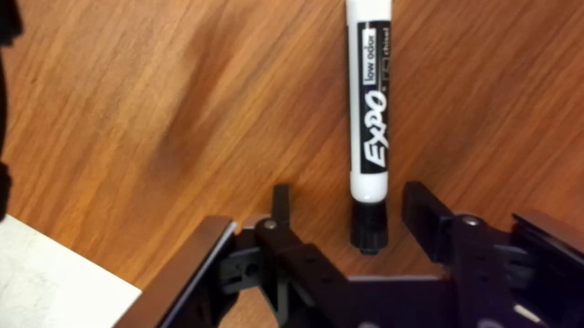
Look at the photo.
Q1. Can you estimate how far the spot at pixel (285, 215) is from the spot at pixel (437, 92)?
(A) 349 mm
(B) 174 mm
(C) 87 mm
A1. C

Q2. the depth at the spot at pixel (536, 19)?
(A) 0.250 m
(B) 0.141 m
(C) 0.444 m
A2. B

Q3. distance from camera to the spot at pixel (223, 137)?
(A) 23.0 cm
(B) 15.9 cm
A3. B

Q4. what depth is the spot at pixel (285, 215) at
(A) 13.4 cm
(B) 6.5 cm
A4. A

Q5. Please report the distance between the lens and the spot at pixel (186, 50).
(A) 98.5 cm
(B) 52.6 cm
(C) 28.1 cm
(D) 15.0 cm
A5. D

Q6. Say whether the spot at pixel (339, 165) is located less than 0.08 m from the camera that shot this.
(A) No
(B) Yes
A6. A

